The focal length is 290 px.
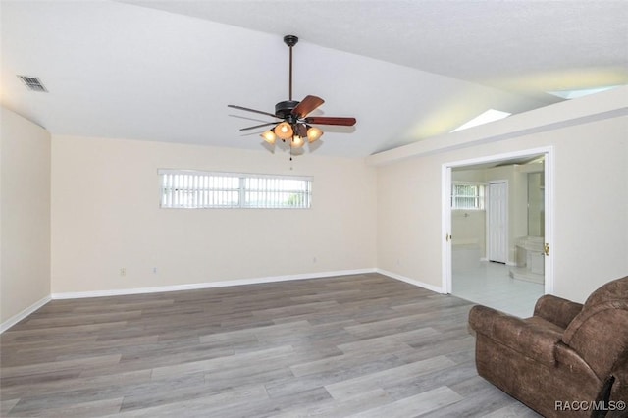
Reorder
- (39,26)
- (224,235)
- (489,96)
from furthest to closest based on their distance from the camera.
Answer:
(224,235), (489,96), (39,26)

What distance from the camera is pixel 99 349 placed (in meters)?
2.98

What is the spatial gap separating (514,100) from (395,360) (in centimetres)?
456

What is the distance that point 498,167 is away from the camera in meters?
8.07

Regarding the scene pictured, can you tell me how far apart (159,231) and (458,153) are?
531cm

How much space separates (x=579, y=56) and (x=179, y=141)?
18.2 feet

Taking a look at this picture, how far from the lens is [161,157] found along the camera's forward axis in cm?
514

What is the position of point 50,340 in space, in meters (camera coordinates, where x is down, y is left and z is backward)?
(1.46, 2.92, -3.17)

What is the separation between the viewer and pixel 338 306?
4324mm

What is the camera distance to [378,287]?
5352 millimetres

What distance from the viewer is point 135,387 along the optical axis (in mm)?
2354

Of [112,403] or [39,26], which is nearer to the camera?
[112,403]

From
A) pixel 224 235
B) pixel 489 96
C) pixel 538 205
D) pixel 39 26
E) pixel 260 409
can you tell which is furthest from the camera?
pixel 538 205

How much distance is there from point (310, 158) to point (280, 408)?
4.82 meters

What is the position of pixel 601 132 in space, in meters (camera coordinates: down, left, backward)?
(-0.83, -3.14, -3.12)

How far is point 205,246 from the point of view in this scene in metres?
5.39

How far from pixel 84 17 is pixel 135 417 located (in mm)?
3423

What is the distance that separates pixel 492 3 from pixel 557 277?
3186 mm

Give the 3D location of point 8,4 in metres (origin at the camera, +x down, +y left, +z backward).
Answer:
(-1.79, 2.67, -2.50)

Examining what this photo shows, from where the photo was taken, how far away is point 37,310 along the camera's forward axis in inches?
161

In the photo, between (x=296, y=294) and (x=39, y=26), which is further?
(x=296, y=294)

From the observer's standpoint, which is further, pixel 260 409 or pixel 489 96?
pixel 489 96

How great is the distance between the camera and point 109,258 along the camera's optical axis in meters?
4.83
